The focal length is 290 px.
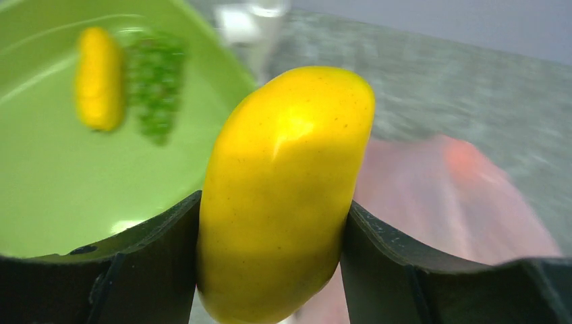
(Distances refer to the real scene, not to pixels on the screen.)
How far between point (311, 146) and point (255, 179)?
20 mm

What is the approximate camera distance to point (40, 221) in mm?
329

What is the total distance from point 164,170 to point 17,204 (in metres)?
0.161

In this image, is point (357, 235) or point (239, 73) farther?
point (239, 73)

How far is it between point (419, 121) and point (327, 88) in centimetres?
42.3

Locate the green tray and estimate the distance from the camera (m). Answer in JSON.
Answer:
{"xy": [47, 175], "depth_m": 0.339}

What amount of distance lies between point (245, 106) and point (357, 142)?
40 millimetres

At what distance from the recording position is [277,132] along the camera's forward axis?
0.089 metres

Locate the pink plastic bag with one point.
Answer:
(444, 196)

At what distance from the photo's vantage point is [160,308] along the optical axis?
0.087 metres

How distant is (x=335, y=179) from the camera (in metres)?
0.099

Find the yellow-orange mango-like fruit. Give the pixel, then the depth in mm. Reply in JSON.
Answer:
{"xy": [284, 189], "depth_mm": 93}

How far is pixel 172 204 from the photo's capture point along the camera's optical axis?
0.362m

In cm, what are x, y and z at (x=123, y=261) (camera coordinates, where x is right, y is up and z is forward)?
(-3.7, -2.3, 6.7)

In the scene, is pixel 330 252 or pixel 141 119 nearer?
pixel 330 252

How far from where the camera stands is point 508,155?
489mm

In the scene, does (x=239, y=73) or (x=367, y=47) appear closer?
(x=239, y=73)

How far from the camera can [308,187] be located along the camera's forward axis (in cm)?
9.5

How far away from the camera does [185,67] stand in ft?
1.279

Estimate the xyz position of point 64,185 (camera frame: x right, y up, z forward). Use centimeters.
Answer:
(-26.2, -2.6, 34.1)
